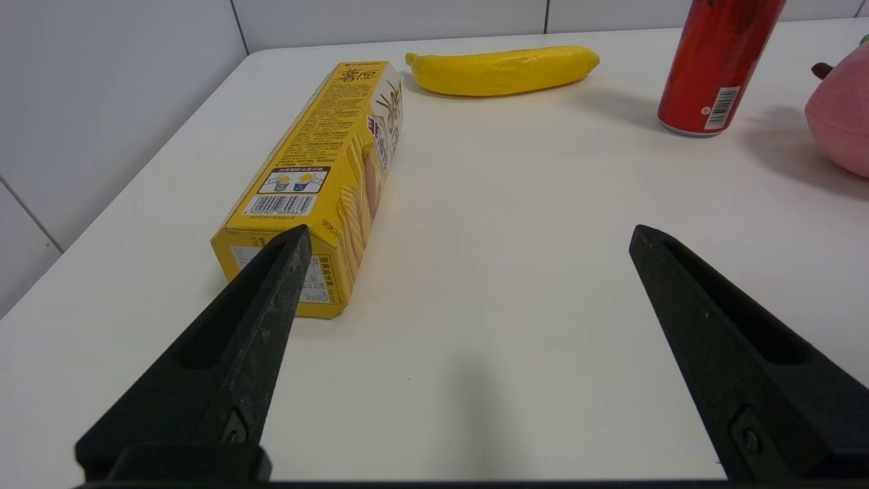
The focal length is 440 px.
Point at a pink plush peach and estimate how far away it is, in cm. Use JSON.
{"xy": [842, 115], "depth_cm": 28.1}
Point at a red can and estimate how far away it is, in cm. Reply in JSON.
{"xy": [716, 64], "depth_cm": 31.8}
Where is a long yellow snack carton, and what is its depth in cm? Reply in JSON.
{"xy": [326, 176], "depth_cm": 22.0}
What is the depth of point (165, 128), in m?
0.419
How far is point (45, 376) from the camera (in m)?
0.215
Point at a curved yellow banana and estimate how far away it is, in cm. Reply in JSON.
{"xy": [503, 69], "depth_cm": 41.1}
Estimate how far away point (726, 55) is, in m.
0.312
